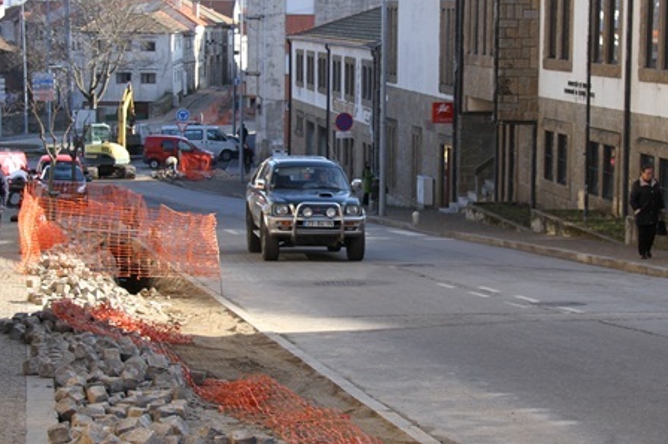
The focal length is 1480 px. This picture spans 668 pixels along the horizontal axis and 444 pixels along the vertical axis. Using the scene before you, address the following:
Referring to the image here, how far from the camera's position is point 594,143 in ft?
125

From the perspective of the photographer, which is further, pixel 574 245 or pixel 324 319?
pixel 574 245

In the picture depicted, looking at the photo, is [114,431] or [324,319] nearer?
[114,431]

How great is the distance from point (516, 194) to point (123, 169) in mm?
30834

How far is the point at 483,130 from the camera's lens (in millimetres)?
48624

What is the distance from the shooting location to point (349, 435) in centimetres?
1063

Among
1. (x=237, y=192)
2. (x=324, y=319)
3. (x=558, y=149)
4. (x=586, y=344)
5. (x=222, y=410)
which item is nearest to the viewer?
(x=222, y=410)

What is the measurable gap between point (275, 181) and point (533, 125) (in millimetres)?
17078

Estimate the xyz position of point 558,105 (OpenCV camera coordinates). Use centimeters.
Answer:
(625, -326, 4103)

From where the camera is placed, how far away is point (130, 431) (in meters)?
9.37

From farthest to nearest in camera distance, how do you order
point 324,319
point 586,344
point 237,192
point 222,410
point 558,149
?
point 237,192, point 558,149, point 324,319, point 586,344, point 222,410

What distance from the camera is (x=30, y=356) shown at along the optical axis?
12809mm

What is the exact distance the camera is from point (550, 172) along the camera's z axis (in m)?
42.1

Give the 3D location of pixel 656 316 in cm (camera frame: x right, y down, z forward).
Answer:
(396, 116, 1800)

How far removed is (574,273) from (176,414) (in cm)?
1566

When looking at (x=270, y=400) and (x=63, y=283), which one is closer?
(x=270, y=400)

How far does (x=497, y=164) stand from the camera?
46.8 meters

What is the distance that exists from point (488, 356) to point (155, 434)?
610 cm

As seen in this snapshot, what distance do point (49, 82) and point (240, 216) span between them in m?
6.98

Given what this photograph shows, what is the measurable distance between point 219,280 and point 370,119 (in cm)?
3762

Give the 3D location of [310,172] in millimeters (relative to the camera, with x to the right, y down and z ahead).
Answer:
(-437, -948, 28141)

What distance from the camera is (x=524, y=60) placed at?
4286 cm

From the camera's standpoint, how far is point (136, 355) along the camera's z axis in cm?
1296
